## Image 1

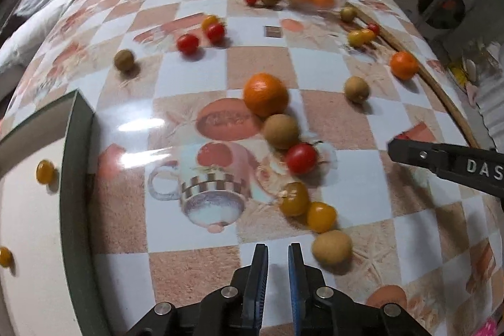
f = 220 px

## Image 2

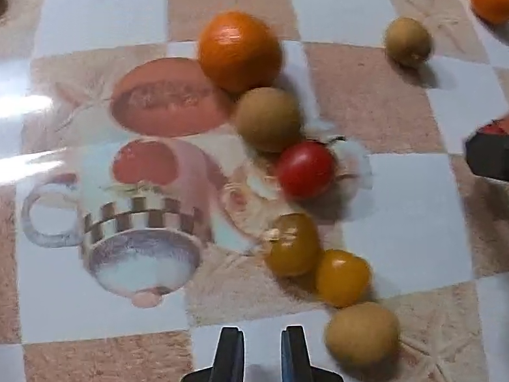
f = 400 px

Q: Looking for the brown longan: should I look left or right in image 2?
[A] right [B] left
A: A
